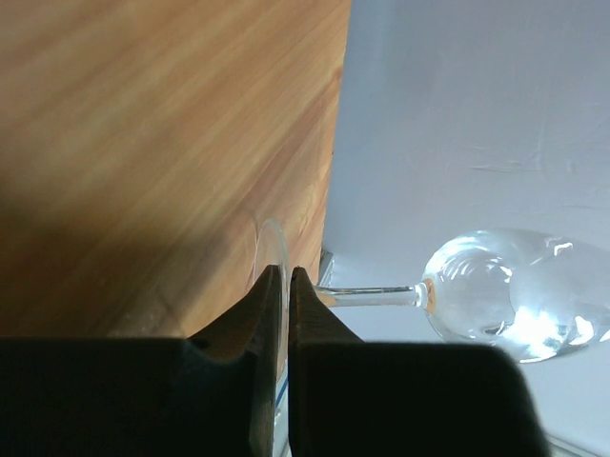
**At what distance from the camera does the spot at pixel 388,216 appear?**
38.9 centimeters.

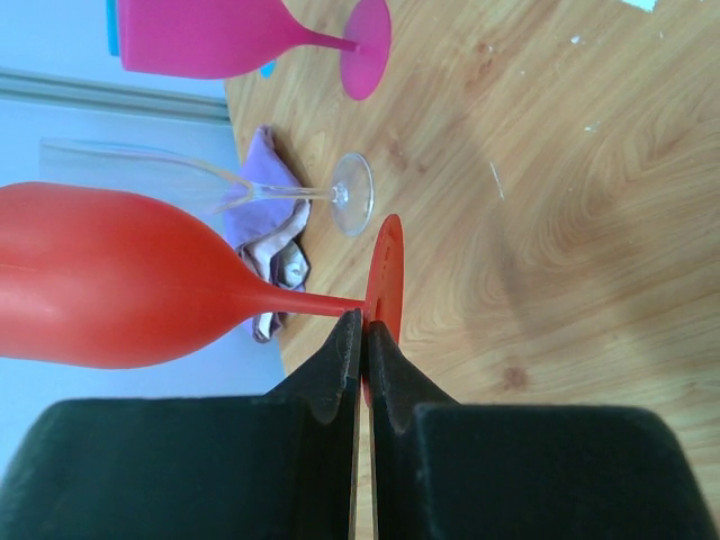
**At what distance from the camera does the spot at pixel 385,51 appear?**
31.4 centimeters.

